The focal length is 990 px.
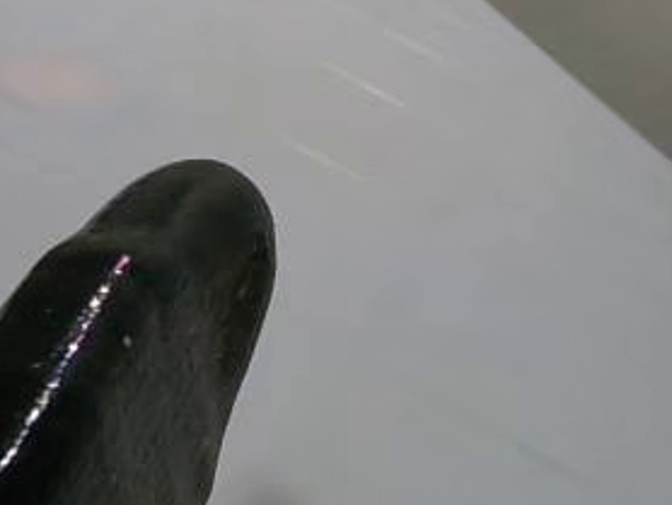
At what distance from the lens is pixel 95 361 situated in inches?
2.77

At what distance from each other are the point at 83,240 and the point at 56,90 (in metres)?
0.367

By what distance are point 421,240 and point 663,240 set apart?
0.170 m

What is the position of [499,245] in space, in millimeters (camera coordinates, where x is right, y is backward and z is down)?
(74, -439, -3)

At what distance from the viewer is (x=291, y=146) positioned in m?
0.458

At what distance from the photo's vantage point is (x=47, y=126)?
0.401 meters

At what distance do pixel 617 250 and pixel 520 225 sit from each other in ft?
0.183

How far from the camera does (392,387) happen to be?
0.320 m

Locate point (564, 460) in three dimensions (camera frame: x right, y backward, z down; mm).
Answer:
(74, -316, 67)

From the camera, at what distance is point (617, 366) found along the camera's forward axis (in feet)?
1.246

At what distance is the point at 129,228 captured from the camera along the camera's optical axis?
0.085 meters

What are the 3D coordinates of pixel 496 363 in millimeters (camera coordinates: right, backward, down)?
(58, -354, 40)

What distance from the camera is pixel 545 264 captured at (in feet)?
1.433

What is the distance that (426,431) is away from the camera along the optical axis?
30.7 centimetres

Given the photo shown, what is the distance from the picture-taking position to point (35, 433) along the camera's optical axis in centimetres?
6.6

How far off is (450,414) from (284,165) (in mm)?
162
